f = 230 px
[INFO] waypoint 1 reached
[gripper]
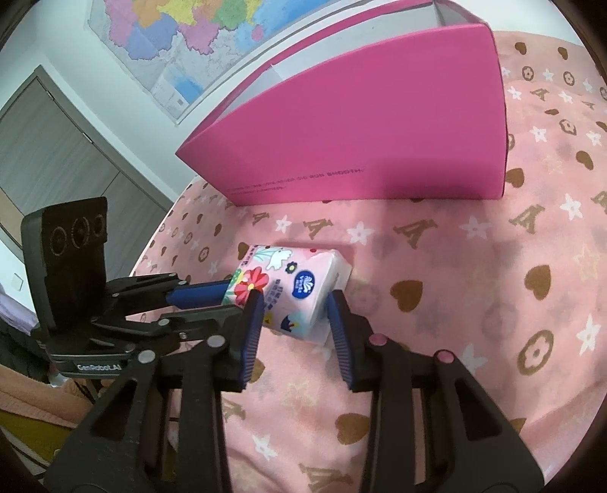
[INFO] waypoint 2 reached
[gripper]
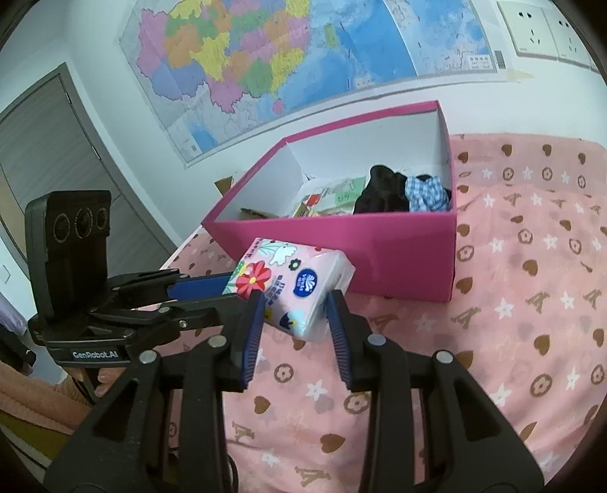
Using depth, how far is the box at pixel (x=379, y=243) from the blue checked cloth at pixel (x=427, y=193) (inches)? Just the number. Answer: 2.5
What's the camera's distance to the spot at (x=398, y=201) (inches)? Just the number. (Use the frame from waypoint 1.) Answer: 6.0
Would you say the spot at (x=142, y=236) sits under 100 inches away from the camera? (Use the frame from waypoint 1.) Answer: yep
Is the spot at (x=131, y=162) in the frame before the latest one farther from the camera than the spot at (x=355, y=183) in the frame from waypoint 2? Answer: yep
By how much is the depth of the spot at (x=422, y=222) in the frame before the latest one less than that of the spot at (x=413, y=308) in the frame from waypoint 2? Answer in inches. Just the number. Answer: 2.2
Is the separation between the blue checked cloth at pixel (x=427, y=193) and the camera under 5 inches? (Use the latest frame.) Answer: nope
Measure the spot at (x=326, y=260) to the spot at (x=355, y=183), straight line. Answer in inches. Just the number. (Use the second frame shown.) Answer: 8.1
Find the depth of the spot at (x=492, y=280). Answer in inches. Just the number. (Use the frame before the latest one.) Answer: 3.3
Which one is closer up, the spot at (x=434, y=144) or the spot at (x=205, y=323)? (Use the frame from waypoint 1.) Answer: spot at (x=434, y=144)
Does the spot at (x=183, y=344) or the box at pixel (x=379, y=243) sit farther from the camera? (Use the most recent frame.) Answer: spot at (x=183, y=344)
